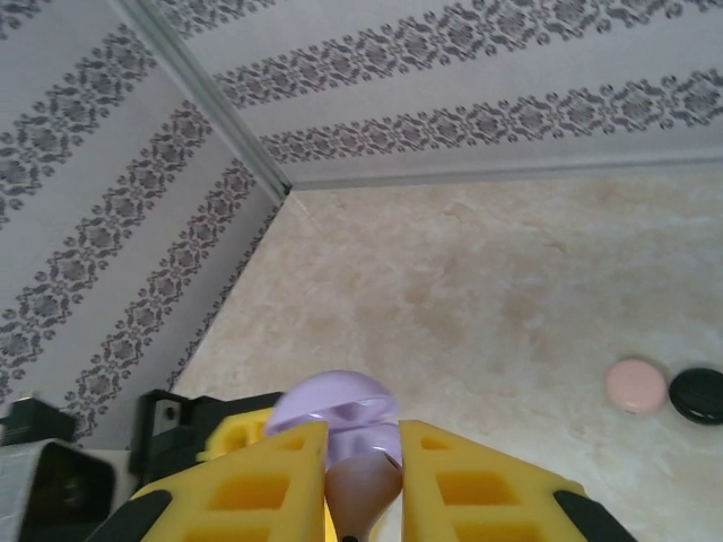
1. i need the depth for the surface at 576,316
475mm.
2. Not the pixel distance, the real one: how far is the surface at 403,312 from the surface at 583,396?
233mm.
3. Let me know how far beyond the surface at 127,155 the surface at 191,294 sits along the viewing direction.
112mm.
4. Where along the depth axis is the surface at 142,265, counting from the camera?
712mm.
